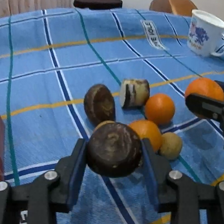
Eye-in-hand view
The distance of the blue checked tablecloth @ (x=52, y=66) from the small yellowish fruit @ (x=171, y=145) is about 210 millimetres.
The distance of the cut brown fruit @ (x=135, y=92) from the dark brown round fruit @ (x=114, y=152) is about 97 millimetres.
The span of the dark brown round fruit @ (x=114, y=152) from edge to edge is 37 millimetres.
Along the camera's viewing axis, the cut brown fruit @ (x=135, y=92) is 188 millimetres out.
